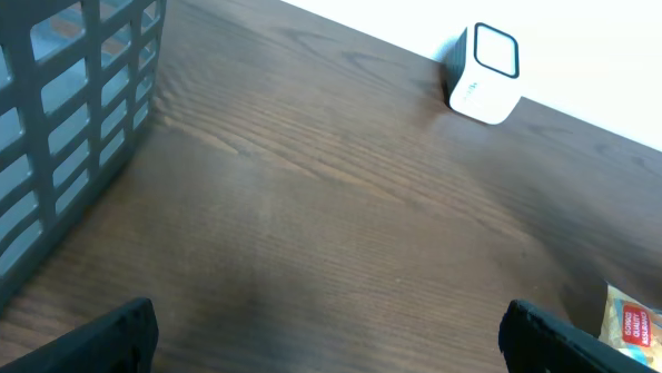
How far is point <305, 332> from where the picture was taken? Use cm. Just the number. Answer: 22.8
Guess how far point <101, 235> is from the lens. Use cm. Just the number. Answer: 22.0
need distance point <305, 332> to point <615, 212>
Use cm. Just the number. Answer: 48.0
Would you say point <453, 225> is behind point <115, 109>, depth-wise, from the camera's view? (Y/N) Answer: Y.
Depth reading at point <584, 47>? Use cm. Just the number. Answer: 58.2
